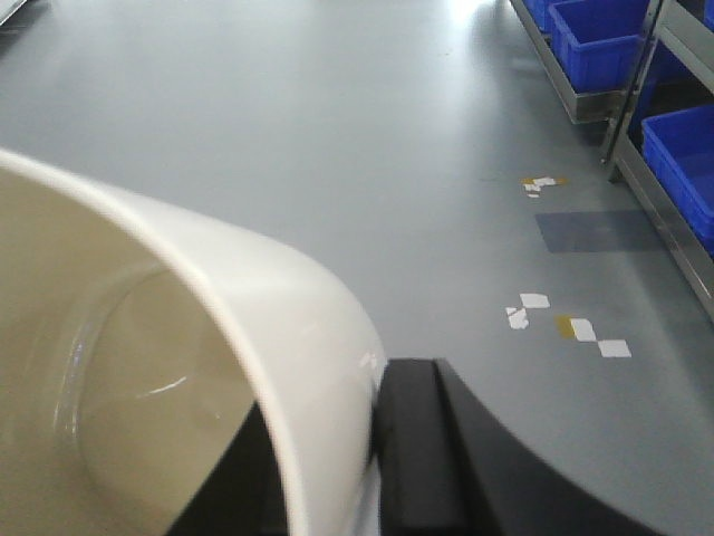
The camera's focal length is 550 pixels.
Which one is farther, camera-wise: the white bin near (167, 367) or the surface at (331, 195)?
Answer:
The surface at (331, 195)
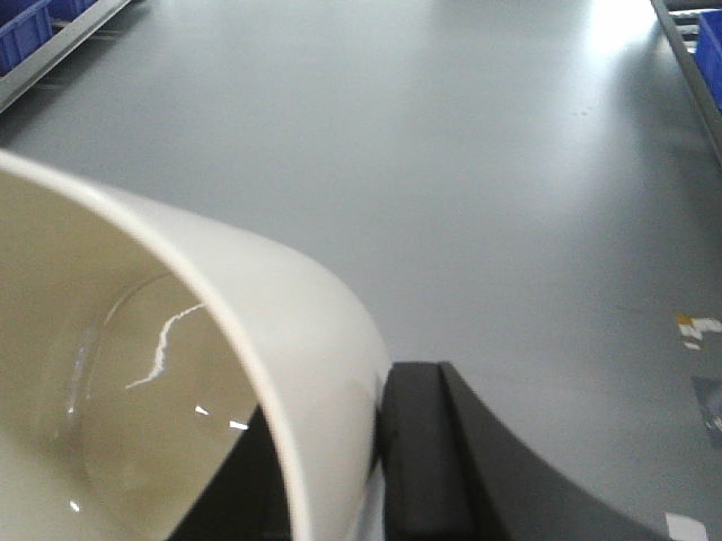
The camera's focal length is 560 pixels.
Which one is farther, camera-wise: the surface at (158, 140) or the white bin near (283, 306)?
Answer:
The surface at (158, 140)
